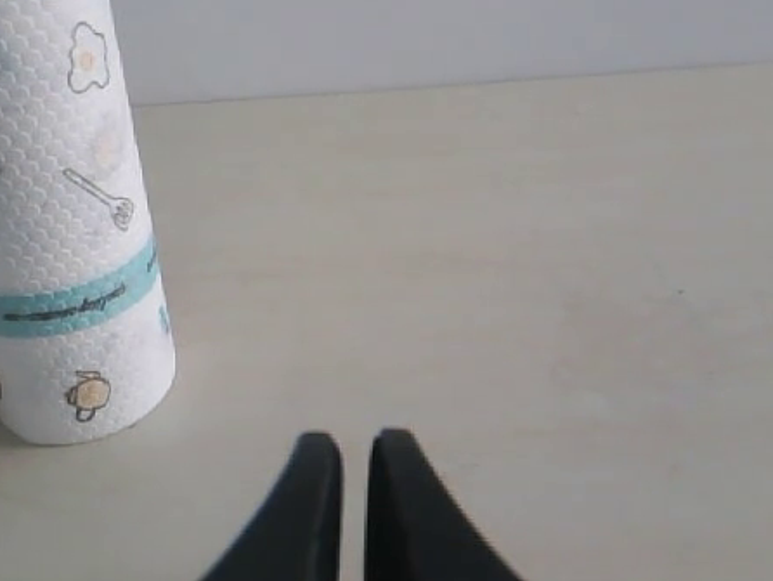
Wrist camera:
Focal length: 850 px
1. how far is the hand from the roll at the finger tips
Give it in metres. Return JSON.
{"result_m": 0.227}
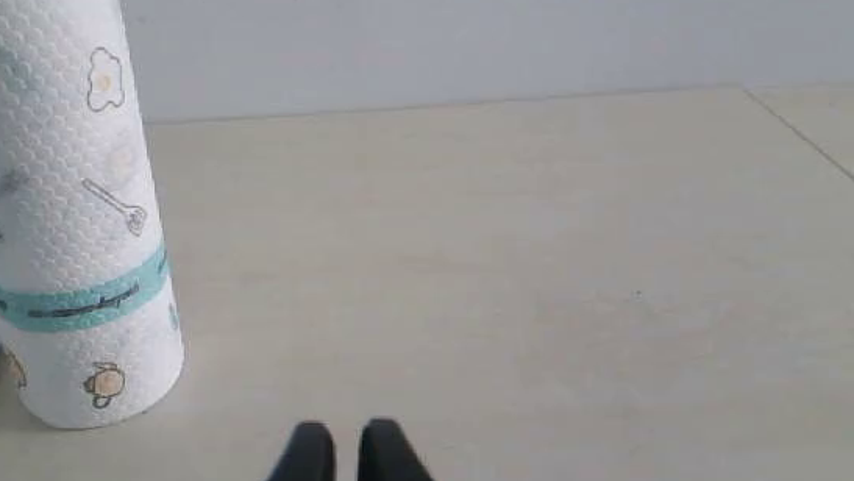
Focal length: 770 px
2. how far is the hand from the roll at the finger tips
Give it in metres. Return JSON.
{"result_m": 0.227}
